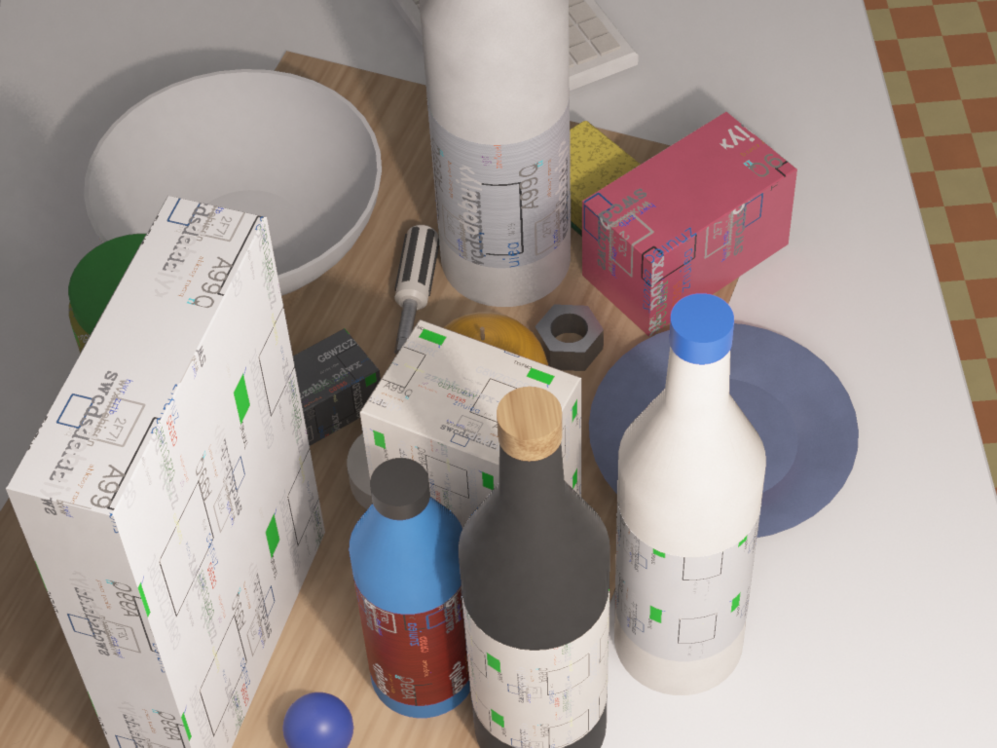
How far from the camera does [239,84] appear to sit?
55.54 inches

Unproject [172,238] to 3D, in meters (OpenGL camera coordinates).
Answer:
(-0.162, 0.067, -1.010)

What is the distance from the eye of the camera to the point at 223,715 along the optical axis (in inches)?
44.60

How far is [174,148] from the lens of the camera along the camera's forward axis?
141.4 cm

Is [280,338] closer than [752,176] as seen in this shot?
Yes

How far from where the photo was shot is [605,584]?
3.338 ft

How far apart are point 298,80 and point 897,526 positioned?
1.665ft

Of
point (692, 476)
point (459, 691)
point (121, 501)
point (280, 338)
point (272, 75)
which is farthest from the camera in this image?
point (272, 75)

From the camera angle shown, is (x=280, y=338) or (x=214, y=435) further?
(x=280, y=338)

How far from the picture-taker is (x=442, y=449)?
1.072 meters

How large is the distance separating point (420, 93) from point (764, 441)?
39.0 cm

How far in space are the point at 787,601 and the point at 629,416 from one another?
15.8 centimetres

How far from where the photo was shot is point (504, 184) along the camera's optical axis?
1.257m

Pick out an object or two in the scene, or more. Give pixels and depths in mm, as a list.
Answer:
- bowl (243, 164): 1425 mm
- nut (570, 323): 1329 mm

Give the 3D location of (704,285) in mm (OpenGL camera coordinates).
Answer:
(135, 58, -1336)

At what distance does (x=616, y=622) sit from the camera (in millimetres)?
1169

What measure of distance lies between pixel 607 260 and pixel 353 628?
298 mm

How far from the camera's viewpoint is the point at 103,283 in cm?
122.1
